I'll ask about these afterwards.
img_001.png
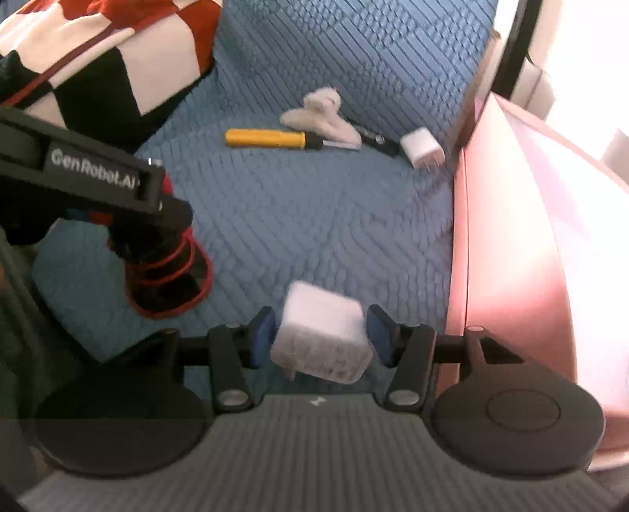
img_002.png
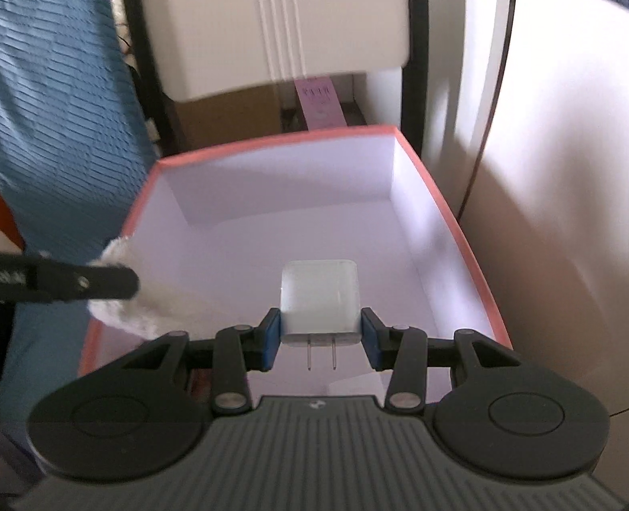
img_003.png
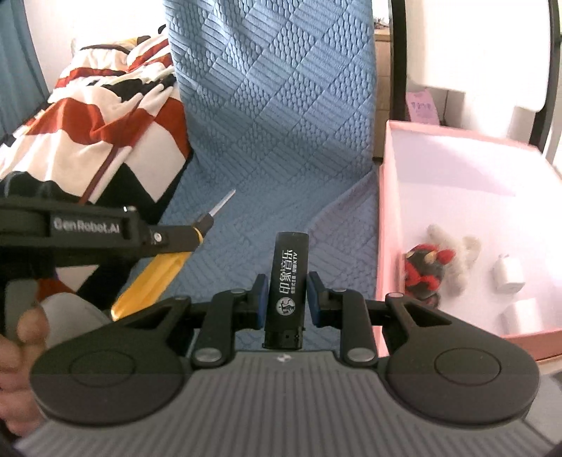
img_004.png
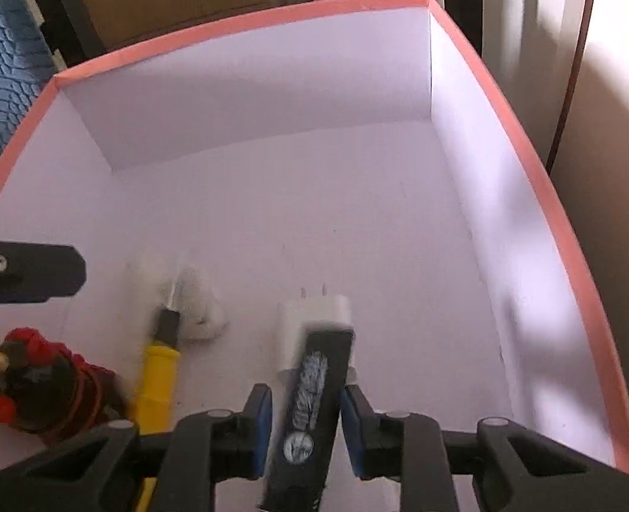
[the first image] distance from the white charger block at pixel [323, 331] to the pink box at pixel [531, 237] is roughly 122 mm
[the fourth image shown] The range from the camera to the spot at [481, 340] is 241 mm.
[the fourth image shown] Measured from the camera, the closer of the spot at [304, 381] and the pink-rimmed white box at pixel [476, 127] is the spot at [304, 381].
